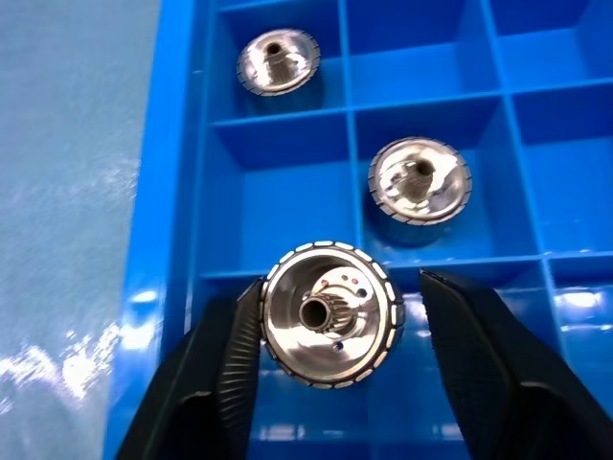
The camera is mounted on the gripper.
(1) From where the camera stands, is the spot at pixel [439, 151] or the spot at pixel [368, 294] closer?
Solution: The spot at pixel [368, 294], it seems.
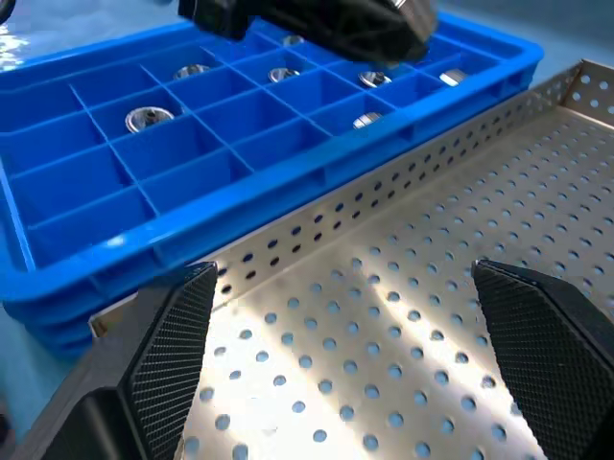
(2) From where the camera stands, is the spot at pixel [110, 287] or the spot at pixel [458, 152] closer?
Solution: The spot at pixel [110, 287], it seems.
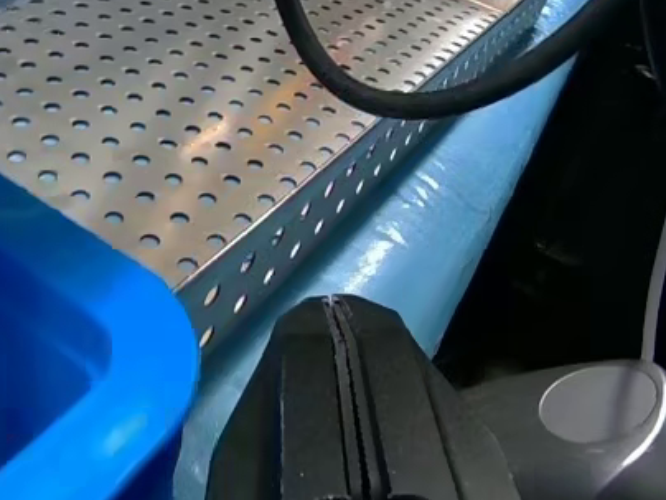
(3) From where the camera stands, is the spot at pixel [241, 37] or the spot at pixel [353, 202] closer?
Solution: The spot at pixel [353, 202], it seems.
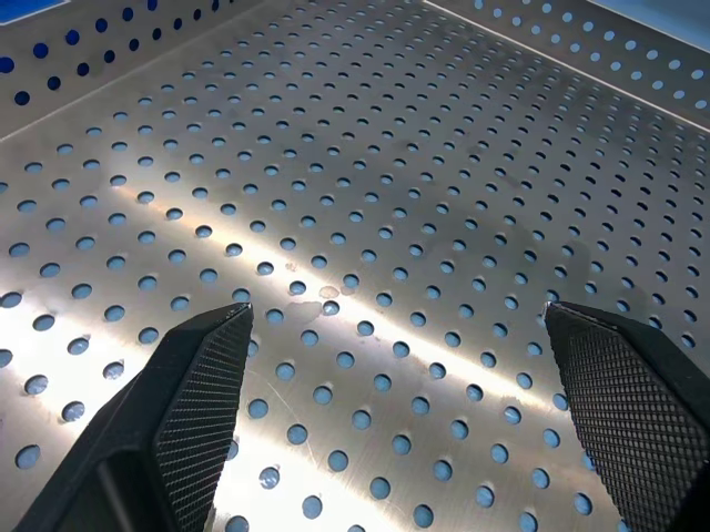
(4) From where the camera stands, is the spot at pixel [223, 266] or the spot at pixel [605, 217] closer?
Solution: The spot at pixel [223, 266], it seems.
